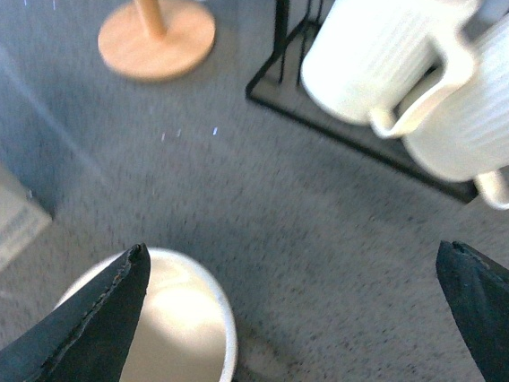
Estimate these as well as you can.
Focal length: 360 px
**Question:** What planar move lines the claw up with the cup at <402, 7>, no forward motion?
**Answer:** 7 cm to the right, 5 cm up.

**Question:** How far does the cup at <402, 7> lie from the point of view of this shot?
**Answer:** 19 cm.

